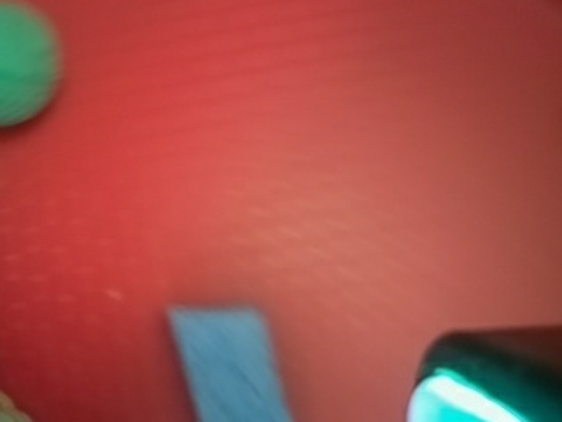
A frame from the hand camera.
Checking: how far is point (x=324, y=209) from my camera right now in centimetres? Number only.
19.7
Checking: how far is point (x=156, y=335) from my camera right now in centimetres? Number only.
18.4
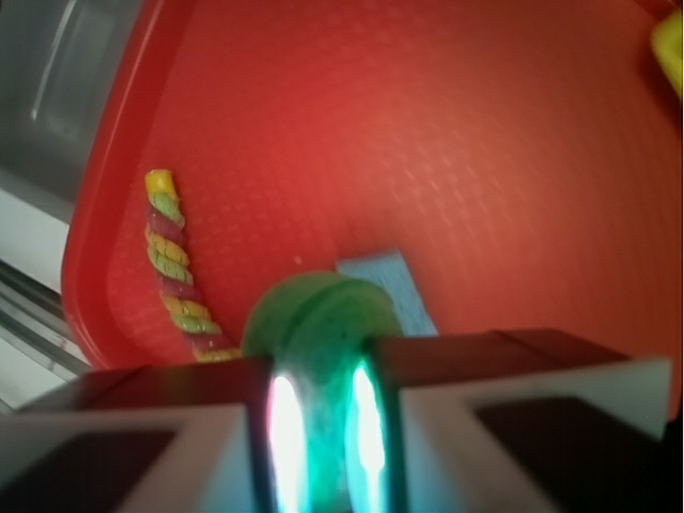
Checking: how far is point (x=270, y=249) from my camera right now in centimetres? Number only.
16.6
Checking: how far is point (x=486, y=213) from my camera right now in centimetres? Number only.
14.8
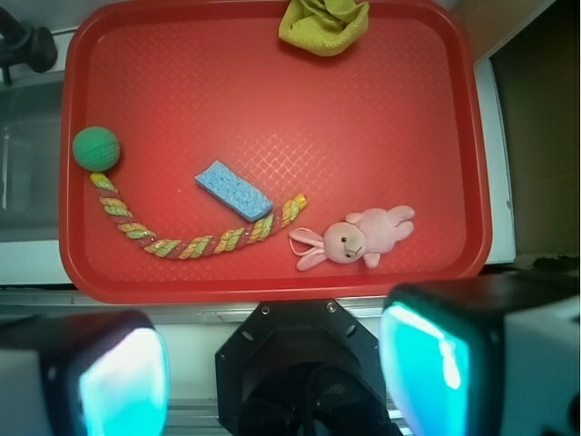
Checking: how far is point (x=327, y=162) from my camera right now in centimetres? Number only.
28.6
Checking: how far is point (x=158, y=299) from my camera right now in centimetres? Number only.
26.4
